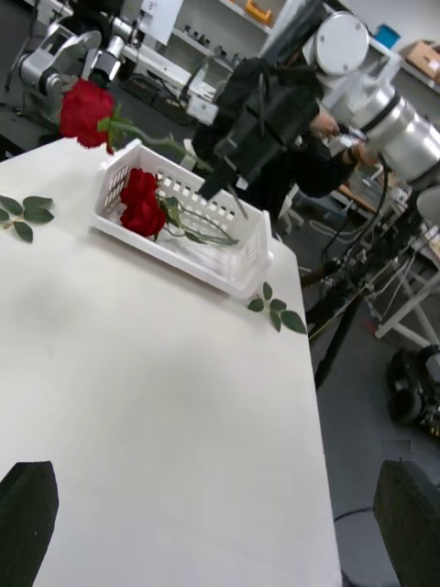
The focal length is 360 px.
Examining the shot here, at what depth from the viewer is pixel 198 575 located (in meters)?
0.350

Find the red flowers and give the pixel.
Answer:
(84, 112)

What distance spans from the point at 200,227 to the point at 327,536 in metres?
0.681

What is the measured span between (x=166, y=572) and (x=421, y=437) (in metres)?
2.268

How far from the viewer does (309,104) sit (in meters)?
0.445

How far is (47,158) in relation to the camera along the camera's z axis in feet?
2.649

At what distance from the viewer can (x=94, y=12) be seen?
1834mm

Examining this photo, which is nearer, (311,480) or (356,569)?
(311,480)

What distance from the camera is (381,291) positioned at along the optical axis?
11.006 feet

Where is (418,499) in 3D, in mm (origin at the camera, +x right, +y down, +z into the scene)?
(48, 49, 85)

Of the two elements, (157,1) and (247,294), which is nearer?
(247,294)

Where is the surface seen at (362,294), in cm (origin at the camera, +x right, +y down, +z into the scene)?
(44.5, 0.3, 110.4)

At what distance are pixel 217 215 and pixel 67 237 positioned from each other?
0.392 m

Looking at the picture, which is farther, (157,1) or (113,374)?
(157,1)

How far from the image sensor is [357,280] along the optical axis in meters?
1.018

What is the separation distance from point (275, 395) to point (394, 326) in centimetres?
260.5

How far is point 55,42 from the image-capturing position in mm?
1822

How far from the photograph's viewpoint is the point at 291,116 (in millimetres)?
445
